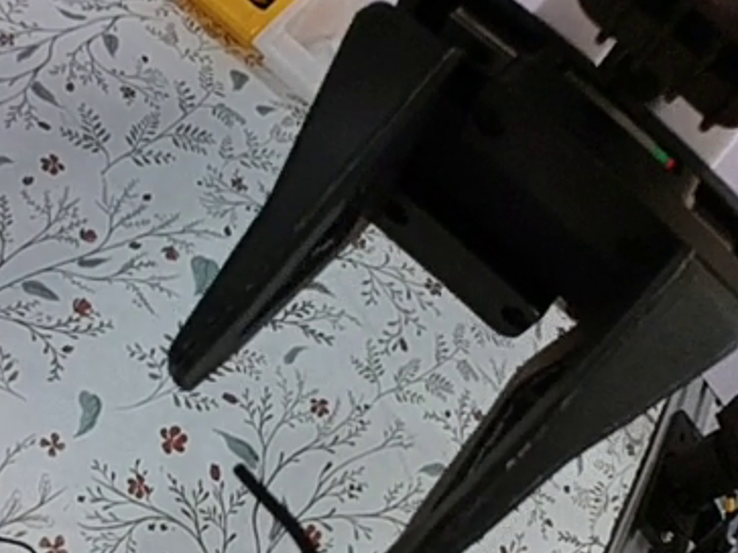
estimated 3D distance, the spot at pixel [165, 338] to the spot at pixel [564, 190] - 0.310m
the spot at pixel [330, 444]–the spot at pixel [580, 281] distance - 0.288m
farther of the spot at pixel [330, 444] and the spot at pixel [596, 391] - the spot at pixel [330, 444]
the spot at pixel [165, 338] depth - 0.396m
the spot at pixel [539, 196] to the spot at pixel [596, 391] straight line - 0.043m
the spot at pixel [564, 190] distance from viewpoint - 0.135m
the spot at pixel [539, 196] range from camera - 0.140m
